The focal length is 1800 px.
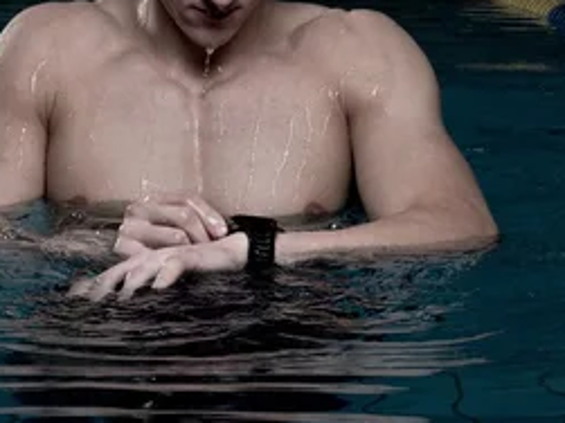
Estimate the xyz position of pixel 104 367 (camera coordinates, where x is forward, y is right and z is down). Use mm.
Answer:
(2553, -252, 222)

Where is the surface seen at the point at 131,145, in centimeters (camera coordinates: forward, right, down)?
(316, -26, -12)

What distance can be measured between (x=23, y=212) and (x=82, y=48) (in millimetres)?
316

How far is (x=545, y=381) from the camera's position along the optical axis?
264 cm

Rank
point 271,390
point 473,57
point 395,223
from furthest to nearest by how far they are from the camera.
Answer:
1. point 473,57
2. point 395,223
3. point 271,390

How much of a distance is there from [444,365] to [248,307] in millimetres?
312

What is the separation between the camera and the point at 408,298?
2.98 meters

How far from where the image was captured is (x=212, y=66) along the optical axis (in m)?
3.21

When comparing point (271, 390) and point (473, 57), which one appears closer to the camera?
point (271, 390)

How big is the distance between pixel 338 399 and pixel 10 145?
3.08 ft

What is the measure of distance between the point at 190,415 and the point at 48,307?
1.86 ft

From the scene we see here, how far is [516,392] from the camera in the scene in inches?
101

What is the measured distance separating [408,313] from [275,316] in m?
0.27

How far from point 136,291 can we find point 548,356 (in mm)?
639

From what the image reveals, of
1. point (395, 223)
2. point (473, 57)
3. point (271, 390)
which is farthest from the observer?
point (473, 57)

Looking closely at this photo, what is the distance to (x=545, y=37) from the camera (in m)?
9.14

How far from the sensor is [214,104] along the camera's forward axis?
3184 mm

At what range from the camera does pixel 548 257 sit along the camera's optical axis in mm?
3592

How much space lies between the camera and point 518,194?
15.3 feet

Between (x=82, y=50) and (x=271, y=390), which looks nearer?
(x=271, y=390)

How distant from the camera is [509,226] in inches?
163

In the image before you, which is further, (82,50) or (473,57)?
(473,57)

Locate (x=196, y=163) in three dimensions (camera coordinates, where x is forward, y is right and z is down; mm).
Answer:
(3183, -151, -86)
